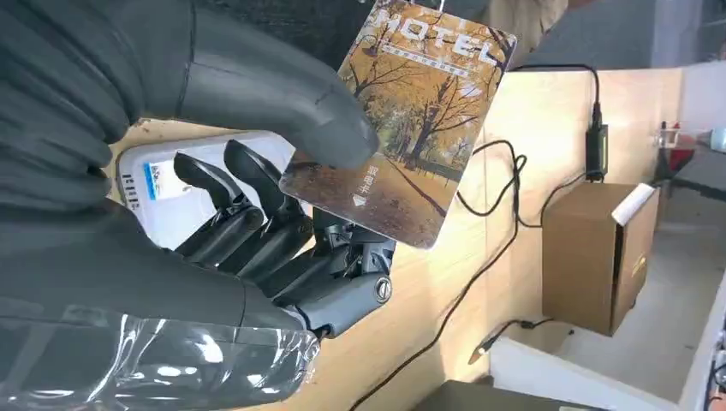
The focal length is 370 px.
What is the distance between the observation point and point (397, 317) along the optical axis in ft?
1.455

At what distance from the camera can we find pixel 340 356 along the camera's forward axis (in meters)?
0.393

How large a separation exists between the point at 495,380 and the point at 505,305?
0.124 metres

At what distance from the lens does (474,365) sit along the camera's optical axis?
1.916 ft

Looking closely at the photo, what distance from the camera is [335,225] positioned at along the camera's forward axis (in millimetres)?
132

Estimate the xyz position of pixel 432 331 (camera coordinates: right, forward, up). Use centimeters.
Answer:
(9.3, 49.7, -16.6)

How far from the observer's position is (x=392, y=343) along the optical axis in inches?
17.56

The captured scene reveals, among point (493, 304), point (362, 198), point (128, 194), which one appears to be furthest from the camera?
point (493, 304)

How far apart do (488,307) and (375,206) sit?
0.529 metres

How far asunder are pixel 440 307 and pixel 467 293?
0.063 metres

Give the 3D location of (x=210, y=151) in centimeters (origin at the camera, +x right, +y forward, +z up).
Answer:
(-10.7, 25.8, 4.0)

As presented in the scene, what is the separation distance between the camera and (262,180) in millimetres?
155

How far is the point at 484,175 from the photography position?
52.3 centimetres

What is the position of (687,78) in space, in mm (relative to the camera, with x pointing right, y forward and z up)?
(985, 1115, 395)

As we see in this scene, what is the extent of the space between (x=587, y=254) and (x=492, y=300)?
0.179m

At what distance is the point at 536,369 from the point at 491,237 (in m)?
0.206

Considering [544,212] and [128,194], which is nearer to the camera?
[128,194]

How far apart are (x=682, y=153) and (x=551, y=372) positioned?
953 mm

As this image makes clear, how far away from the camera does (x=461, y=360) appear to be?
558mm

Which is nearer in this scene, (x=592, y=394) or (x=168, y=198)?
(x=168, y=198)

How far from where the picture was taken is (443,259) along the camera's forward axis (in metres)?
0.487

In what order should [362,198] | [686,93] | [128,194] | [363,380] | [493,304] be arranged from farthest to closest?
[686,93] → [493,304] → [363,380] → [128,194] → [362,198]
